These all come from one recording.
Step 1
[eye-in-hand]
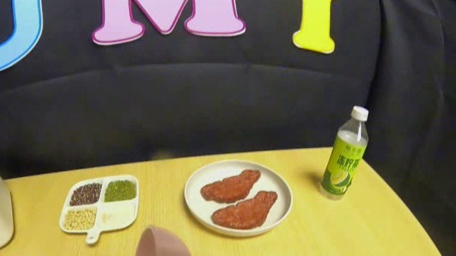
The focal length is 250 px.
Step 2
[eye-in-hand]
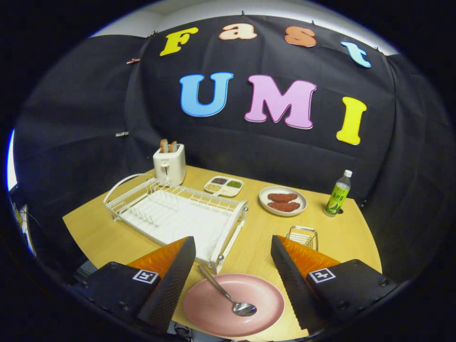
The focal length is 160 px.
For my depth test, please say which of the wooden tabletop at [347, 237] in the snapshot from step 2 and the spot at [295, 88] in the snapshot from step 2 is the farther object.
the spot at [295, 88] in the snapshot from step 2
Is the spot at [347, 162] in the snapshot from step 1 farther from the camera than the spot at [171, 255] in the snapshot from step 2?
yes
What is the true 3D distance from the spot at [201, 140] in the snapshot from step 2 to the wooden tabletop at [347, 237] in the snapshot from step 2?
approximately 84.4 cm
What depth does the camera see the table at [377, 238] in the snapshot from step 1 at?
approximately 35.9 cm
